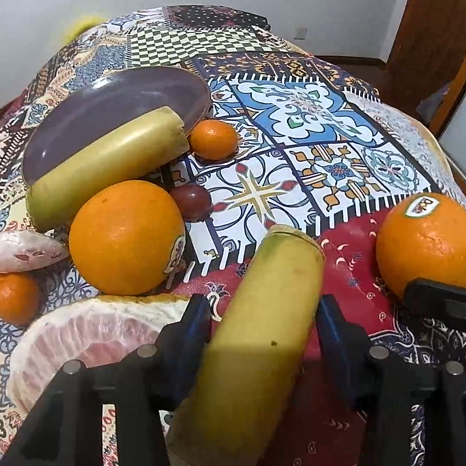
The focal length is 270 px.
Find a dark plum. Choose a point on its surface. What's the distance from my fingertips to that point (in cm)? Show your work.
Where the fingertips would meet: pixel (264, 303), depth ≈ 13.1 cm
Dark plum: pixel (191, 202), depth ≈ 14.8 cm
Ahead = object depth - fingertip depth = 14.8 - 13.1 = 1.7 cm
Right of the fingertips ≈ -4.2 cm
Down from the fingertips ≈ -5.3 cm
Distance = sqrt(ahead^2 + right^2 + down^2) = sqrt(1.7^2 + (-4.2)^2 + (-5.3)^2) = 7.0 cm
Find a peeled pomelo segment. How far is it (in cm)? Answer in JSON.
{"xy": [91, 340], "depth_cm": 9.1}
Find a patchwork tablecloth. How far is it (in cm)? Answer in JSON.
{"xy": [307, 137], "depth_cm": 20.3}
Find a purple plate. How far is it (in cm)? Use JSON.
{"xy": [100, 111], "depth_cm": 21.7}
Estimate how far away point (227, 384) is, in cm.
7.8
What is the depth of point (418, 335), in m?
0.12
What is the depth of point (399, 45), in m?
1.50
